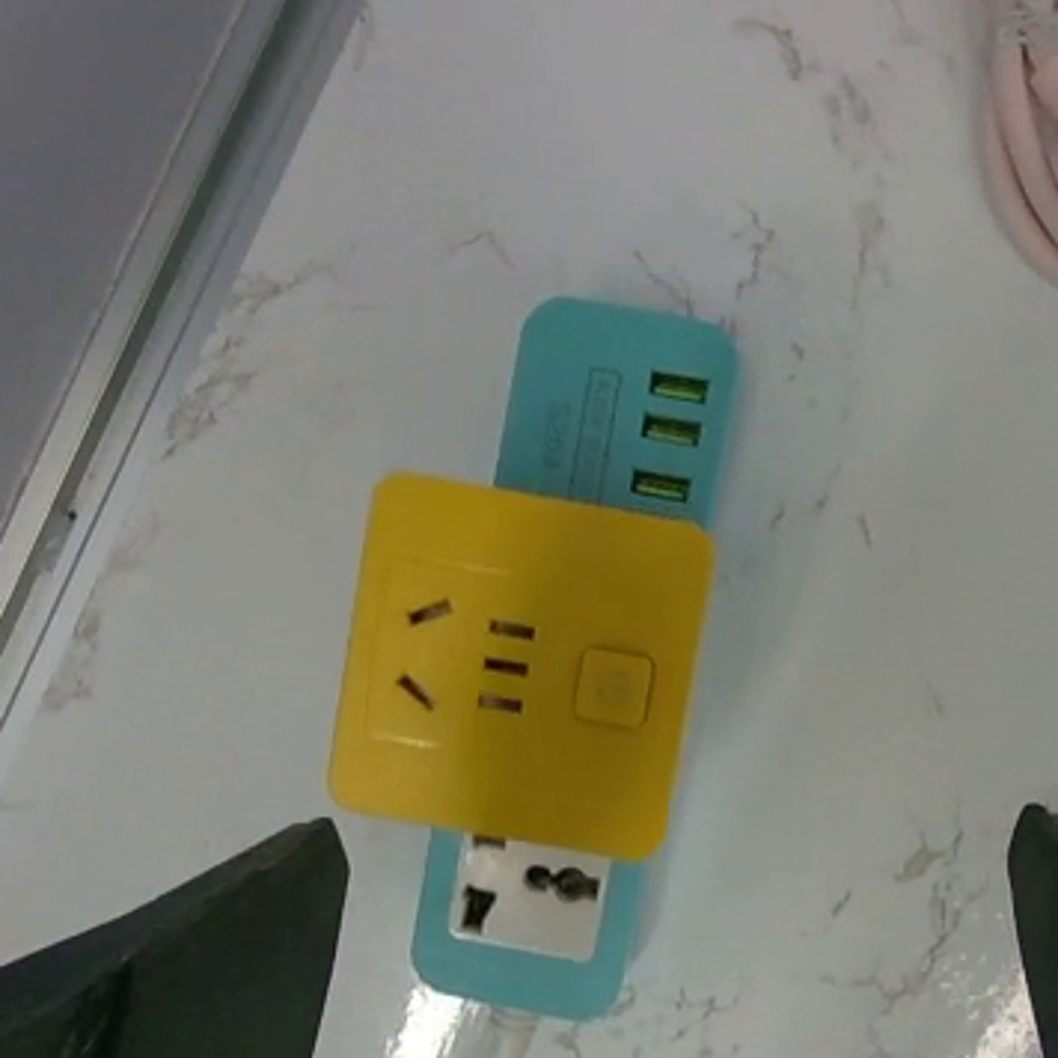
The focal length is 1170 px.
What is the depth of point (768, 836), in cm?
29.0
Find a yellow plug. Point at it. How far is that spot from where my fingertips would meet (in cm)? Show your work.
Where the fingertips would meet: at (672, 849), depth ≈ 14.9 cm
Yellow plug: at (527, 625), depth ≈ 19.8 cm
Forward = object depth − fingertip depth = 19.8 − 14.9 = 4.9 cm
Right of the fingertips ≈ -2.5 cm
Down from the fingertips ≈ -3.2 cm
Total distance = √(forward² + right² + down²) = √(4.9² + (-2.5)² + (-3.2)²) = 6.4 cm
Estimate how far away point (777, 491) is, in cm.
28.5
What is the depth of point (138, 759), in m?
0.296
